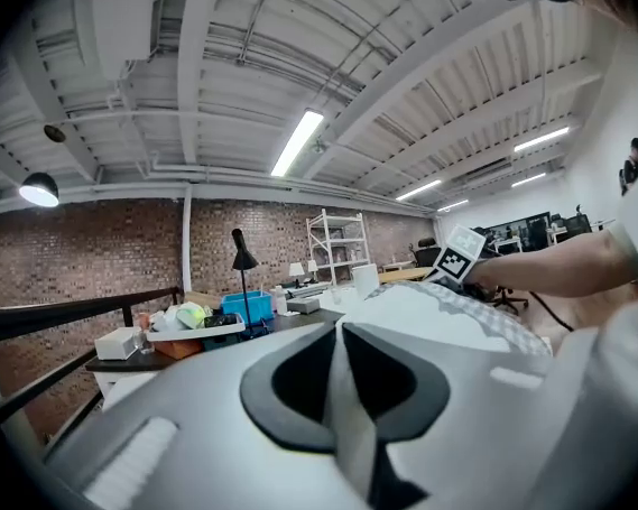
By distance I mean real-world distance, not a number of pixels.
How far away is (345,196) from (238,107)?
290.9cm

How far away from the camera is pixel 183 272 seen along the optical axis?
2111 millimetres

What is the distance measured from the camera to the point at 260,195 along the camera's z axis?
2.945 metres

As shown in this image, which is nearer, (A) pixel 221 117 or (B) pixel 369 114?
(A) pixel 221 117

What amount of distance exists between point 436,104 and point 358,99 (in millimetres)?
1237

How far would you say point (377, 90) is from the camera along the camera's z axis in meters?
1.282

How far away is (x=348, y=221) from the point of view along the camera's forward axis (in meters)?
3.280

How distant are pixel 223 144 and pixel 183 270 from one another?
1.939m

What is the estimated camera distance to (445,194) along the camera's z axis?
13.550ft

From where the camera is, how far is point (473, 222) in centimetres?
401.9

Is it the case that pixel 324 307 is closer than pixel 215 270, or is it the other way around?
pixel 324 307

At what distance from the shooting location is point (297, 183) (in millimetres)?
2953

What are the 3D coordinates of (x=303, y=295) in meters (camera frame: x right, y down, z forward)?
(-0.217, 0.554, 2.303)

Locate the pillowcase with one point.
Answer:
(497, 323)

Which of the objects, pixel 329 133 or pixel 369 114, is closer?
pixel 369 114

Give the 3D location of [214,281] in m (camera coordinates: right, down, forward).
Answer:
(-1.608, 0.433, 2.424)

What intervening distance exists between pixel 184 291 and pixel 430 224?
25.025 ft

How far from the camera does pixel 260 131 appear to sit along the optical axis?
6.515 feet
